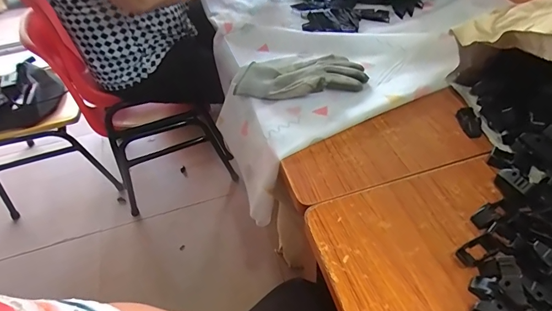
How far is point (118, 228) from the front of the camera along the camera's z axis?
1208mm

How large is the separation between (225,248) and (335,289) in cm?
69.3

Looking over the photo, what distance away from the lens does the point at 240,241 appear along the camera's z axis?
1.07m

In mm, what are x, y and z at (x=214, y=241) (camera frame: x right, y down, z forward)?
(-177, 247, 1094)

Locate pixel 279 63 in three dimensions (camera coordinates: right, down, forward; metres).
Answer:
(0.006, -0.170, 0.698)

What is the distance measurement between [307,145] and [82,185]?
3.099ft

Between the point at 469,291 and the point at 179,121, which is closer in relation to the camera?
the point at 469,291

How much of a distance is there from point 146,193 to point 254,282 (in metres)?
0.52

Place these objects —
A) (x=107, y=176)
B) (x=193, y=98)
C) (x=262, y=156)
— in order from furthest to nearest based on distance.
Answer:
(x=107, y=176) → (x=193, y=98) → (x=262, y=156)

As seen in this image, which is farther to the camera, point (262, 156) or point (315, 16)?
point (315, 16)

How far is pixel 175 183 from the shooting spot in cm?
131.3

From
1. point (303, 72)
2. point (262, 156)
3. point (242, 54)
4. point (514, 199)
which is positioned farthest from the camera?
point (242, 54)

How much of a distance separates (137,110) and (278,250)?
1.780 ft

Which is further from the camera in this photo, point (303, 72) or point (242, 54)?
point (242, 54)

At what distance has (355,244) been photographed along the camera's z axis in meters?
0.45

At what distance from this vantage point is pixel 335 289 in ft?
1.37

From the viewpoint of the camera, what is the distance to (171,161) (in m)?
1.30

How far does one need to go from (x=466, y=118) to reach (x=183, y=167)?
96.7 cm

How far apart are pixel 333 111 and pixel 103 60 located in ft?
1.99

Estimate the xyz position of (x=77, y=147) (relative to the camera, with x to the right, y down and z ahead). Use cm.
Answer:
(-60.6, -2.4, 116.2)

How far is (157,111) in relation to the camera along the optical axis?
3.324ft

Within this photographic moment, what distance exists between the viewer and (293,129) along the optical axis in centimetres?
58.4

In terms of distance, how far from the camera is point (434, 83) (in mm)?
629
